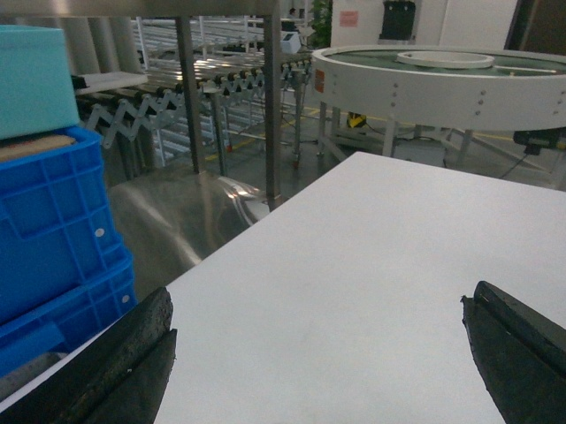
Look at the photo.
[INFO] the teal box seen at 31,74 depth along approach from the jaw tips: 32 cm
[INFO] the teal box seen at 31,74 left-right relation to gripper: left
